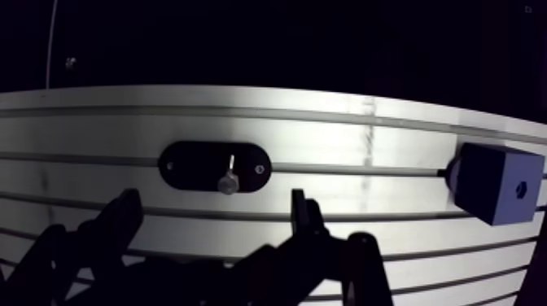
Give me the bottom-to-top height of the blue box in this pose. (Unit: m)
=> 0.07 m
